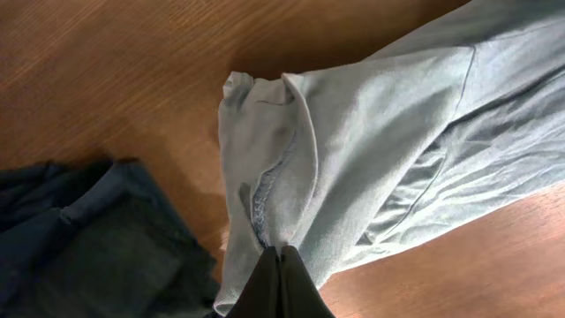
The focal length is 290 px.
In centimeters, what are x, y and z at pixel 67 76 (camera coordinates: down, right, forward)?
(-8.3, -21.7, 28.5)

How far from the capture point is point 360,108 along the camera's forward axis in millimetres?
230

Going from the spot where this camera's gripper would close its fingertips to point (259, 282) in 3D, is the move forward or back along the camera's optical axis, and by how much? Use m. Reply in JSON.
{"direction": "back", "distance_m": 0.026}

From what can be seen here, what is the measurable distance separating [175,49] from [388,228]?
0.275m

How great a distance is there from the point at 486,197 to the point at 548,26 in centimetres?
16.0

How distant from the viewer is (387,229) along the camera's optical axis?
29.6 centimetres

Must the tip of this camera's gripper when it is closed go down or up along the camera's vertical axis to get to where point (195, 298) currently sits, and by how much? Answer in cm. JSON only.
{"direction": "down", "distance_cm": 10.2}

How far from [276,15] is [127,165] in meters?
0.209

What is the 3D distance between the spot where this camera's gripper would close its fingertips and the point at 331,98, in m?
0.163

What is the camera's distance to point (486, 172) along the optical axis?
0.933 ft

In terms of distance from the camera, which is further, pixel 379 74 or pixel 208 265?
pixel 208 265

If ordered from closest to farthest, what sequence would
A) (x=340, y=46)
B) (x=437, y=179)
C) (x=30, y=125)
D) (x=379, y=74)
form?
(x=379, y=74)
(x=340, y=46)
(x=437, y=179)
(x=30, y=125)

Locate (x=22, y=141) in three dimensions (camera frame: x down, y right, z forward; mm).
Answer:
(-19, -287, 312)

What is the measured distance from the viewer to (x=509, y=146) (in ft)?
0.880

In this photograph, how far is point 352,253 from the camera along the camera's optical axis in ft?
1.017

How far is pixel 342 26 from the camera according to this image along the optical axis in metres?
0.253

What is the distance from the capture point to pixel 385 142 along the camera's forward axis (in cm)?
24.4

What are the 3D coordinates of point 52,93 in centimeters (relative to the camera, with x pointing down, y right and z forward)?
(-6.8, -23.8, 29.2)

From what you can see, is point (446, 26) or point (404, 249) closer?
point (446, 26)

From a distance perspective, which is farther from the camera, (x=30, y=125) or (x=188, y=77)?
(x=30, y=125)

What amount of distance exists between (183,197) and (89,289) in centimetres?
12.3

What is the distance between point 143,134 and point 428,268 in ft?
1.154

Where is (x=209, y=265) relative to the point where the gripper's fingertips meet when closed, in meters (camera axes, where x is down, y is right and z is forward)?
(0.084, -0.081, 0.221)

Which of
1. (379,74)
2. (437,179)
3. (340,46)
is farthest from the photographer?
(437,179)

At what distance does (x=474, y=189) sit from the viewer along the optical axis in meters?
0.291

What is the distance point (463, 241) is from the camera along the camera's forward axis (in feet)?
1.038

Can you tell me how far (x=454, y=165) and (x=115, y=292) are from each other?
1.162 ft
